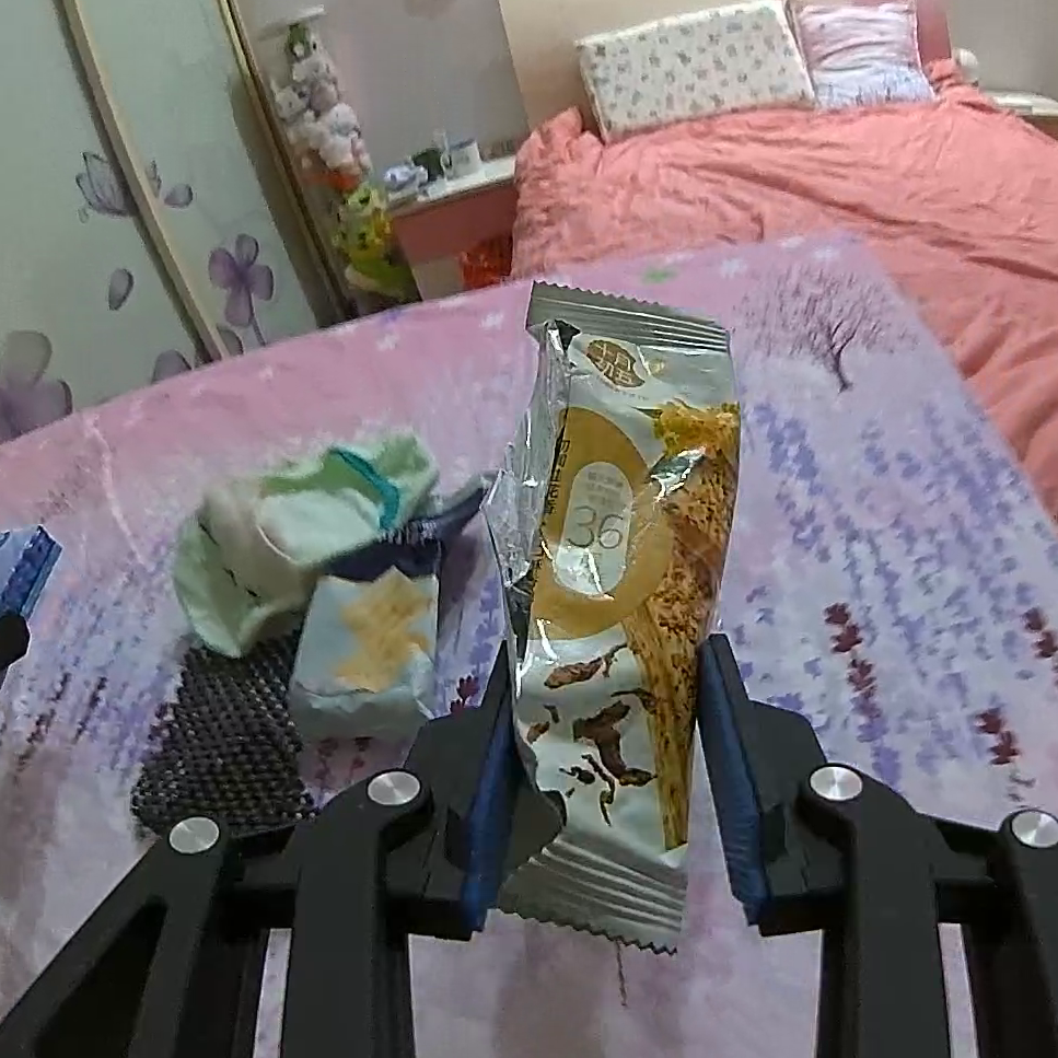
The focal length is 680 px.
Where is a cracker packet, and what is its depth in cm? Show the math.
Pixel: (608, 513)
Endpoints: (507, 604), (707, 630)
Apparent size = sqrt((707 - 507)^2 + (630 - 604)^2) = 202 px
Actual size: about 3.3 cm
Depth = focal length * actual size / apparent size = 680 * 3.3 / 202 = 11.1 cm
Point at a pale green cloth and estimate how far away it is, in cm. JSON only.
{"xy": [263, 537], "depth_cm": 23.8}
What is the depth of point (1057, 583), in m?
0.20
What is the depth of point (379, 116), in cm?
189.7
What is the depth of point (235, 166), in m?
1.65
